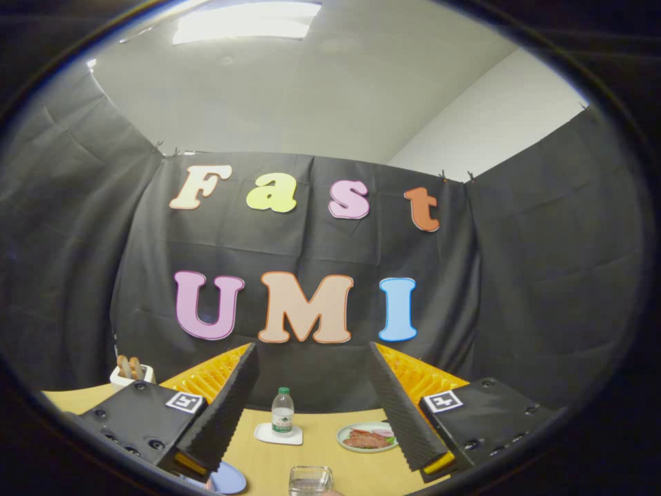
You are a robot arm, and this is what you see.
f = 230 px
I need the actual distance from the point at [243, 138] to the point at [157, 379], not the on-screen one. Reply in plain English. Just about 2.919 meters.
Check if the point at [179, 187] is closer to camera than the point at [151, 319]. (yes/no) No.
Distance between the point at [179, 187] and the point at [250, 235] please
Reply in plain English. I'd say 0.602 meters.
